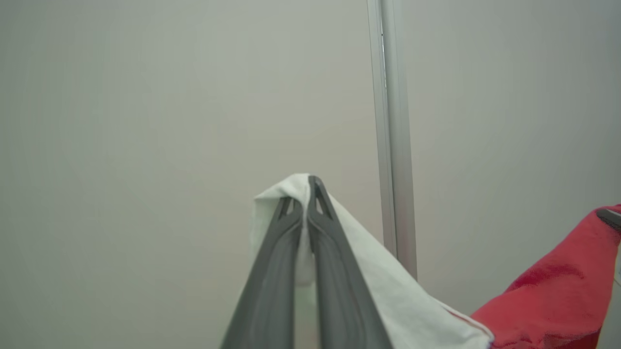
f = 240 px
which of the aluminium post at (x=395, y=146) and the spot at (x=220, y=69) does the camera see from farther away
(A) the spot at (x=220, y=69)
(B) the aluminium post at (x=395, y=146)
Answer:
(B)
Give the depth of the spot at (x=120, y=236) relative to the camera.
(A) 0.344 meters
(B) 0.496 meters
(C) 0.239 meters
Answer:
(A)
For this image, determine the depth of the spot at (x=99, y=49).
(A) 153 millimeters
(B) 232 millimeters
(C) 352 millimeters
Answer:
(C)
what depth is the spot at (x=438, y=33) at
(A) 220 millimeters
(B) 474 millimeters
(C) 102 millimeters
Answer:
(B)
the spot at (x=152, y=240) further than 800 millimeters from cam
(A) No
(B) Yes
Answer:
(A)
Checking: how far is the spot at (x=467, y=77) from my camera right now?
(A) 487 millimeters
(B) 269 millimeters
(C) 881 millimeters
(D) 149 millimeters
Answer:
(A)
